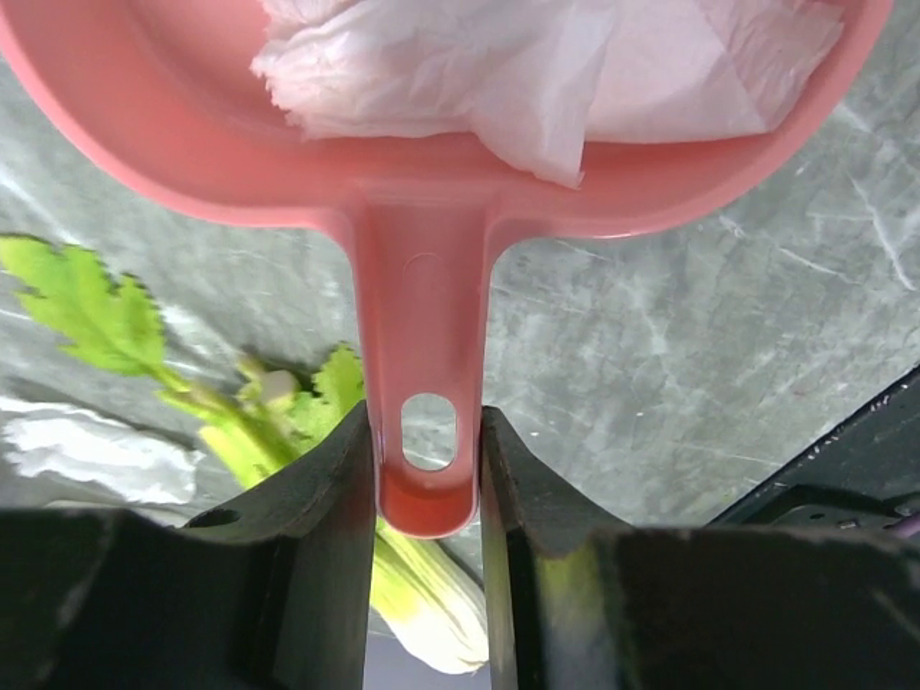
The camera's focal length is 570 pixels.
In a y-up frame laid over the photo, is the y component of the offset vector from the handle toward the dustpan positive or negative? positive
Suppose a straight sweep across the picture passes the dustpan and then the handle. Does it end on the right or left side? right
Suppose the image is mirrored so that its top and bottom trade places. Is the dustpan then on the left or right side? left
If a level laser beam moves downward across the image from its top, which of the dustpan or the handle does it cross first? the dustpan
